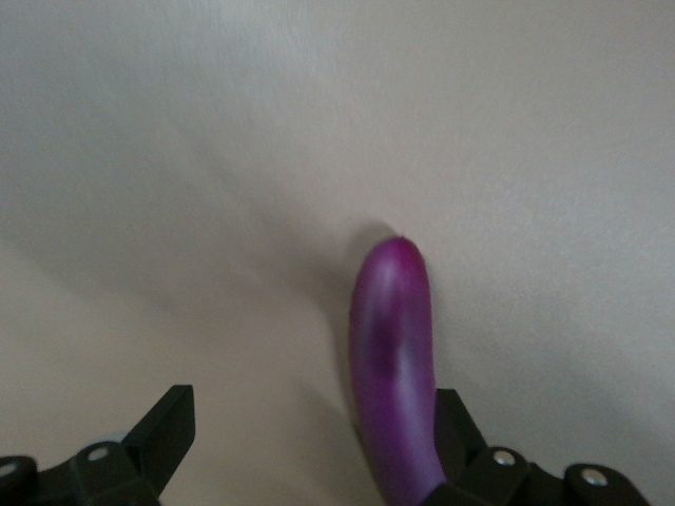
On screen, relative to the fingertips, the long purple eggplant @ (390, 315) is higher.
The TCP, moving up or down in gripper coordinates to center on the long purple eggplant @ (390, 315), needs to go 4cm up.
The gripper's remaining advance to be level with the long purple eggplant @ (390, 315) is 2cm.
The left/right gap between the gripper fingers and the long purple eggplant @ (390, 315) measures 3cm to the right.
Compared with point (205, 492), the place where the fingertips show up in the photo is higher.
